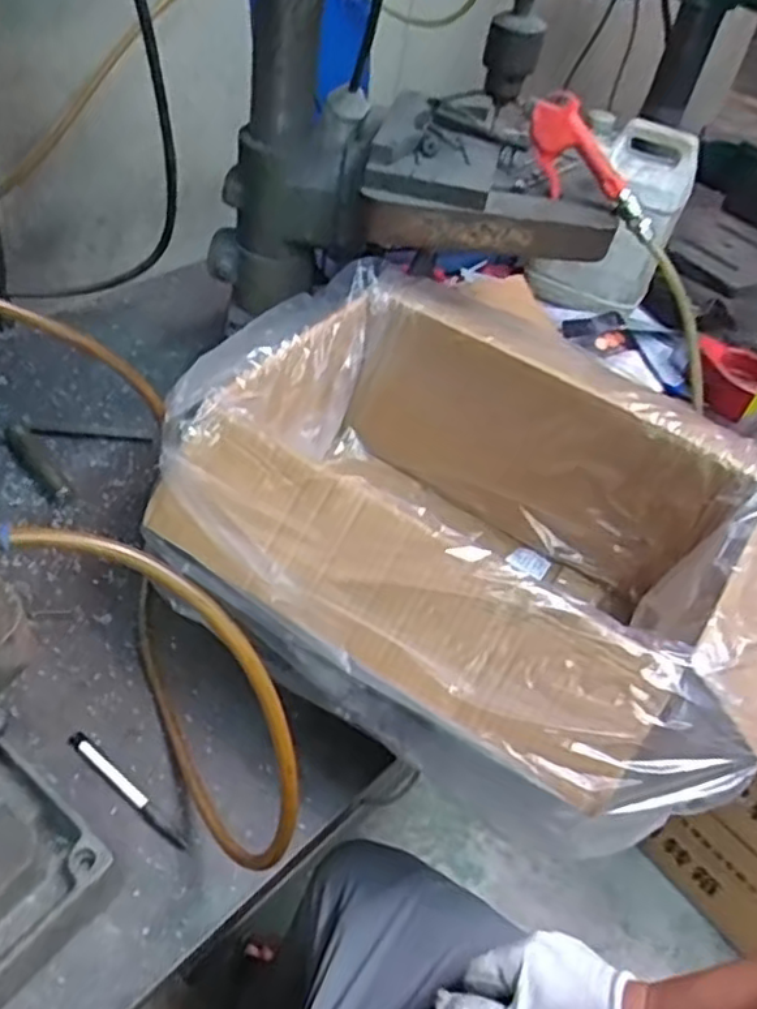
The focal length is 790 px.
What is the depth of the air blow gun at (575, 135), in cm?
81.9
